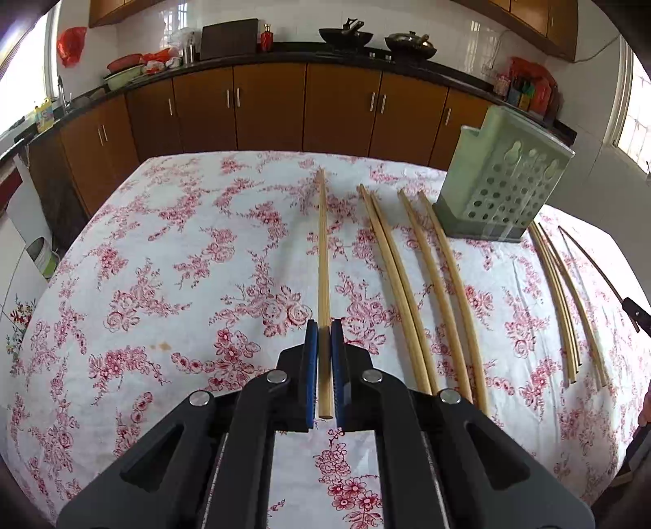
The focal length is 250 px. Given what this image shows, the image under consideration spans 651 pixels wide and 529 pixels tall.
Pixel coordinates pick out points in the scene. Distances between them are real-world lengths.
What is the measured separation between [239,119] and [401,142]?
885 millimetres

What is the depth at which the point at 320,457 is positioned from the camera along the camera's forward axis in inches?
4.07

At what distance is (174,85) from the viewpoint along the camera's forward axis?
907 millimetres

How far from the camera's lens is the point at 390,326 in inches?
6.36

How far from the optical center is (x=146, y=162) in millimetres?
304

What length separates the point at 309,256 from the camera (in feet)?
0.647

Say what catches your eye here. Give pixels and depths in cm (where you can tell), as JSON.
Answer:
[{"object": "brown cabinet counter", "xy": [285, 110], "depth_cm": 109.7}, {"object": "table", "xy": [163, 244], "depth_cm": 19.0}, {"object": "bamboo chopstick", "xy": [322, 252]}]

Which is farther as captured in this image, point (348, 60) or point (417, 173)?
point (348, 60)

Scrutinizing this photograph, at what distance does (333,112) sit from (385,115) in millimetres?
268

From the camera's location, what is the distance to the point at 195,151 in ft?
4.067

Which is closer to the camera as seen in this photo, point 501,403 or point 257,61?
point 501,403

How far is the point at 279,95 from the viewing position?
103.3cm

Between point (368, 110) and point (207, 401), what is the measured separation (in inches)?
53.19

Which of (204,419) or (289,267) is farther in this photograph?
(289,267)

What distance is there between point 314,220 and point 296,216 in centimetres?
1.7

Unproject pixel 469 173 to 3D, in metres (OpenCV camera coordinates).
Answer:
(0.131, -0.082, 0.190)

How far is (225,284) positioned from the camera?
17.2cm

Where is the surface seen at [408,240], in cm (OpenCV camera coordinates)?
(7.7, -2.2, 22.1)
